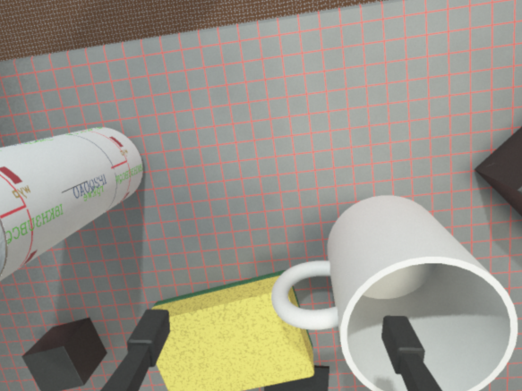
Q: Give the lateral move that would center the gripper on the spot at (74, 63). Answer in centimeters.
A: 13.6 to the left
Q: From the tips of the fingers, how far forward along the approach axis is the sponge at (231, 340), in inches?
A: 4.6
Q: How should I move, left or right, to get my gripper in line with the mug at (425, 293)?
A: right
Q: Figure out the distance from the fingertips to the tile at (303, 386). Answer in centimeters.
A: 21.5
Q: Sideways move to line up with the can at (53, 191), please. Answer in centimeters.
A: 10.0 to the left
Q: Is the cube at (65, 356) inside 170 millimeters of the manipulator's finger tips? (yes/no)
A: No
